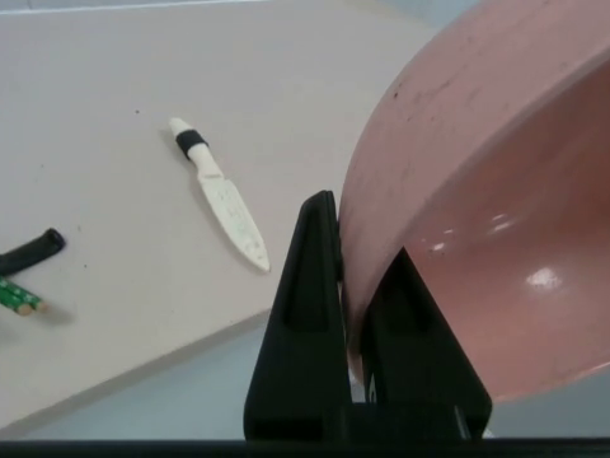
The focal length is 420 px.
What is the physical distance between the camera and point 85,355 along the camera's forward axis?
238mm

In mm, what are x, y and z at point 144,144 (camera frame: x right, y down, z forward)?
(-147, -77, 382)

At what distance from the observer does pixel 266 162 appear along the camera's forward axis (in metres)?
0.383

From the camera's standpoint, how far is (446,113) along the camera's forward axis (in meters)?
0.068

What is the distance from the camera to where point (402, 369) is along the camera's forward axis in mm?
68

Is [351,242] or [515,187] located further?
[515,187]

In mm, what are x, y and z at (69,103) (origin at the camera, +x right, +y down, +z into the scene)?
(-232, -123, 412)

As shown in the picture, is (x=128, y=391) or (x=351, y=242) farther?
(x=128, y=391)

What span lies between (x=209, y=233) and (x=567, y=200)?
239 millimetres

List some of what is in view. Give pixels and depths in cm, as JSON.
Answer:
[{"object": "bowl", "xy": [544, 216], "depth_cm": 14.8}]

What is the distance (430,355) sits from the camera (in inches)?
2.75

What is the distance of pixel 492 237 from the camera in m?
0.153

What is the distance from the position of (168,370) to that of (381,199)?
0.214m

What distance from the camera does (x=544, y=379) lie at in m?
0.146

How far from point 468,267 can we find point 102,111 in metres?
0.388

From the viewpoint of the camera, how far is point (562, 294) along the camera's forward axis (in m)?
0.152

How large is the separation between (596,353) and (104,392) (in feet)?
0.778

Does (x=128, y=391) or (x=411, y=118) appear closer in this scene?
(x=411, y=118)
